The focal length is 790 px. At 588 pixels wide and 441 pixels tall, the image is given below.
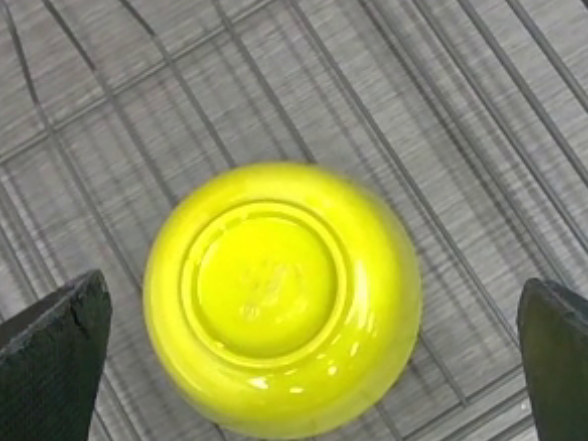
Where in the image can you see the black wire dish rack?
[57,15]

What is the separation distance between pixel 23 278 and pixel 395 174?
17.1cm

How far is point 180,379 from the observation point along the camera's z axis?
0.28 meters

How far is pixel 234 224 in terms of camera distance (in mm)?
282

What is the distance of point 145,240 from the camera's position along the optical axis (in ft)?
1.18

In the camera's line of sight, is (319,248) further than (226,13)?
No

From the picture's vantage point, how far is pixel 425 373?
0.34m

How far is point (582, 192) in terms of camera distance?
33.9 centimetres

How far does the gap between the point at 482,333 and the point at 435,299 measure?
2.4 cm

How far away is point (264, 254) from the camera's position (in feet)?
0.91

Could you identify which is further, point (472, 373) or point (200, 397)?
point (472, 373)

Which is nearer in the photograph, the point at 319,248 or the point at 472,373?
the point at 319,248

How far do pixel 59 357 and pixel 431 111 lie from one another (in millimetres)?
257

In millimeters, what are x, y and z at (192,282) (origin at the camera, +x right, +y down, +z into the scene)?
(-35, 22, 279)

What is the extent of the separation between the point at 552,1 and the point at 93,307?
0.932 ft

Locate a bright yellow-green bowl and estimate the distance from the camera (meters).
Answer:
(282, 297), 0.275 meters

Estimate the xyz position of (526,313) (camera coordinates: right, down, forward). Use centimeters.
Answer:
(4.4, 1.7, 14.6)

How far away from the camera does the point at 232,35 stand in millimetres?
365

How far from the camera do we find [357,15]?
0.36 metres
